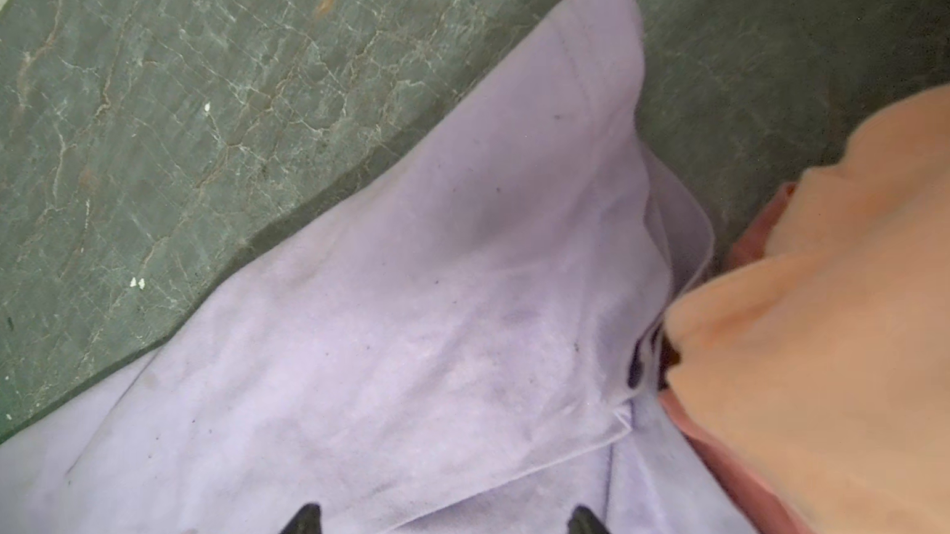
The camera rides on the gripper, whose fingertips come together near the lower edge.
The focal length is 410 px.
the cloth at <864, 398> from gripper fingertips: 8.6 centimetres
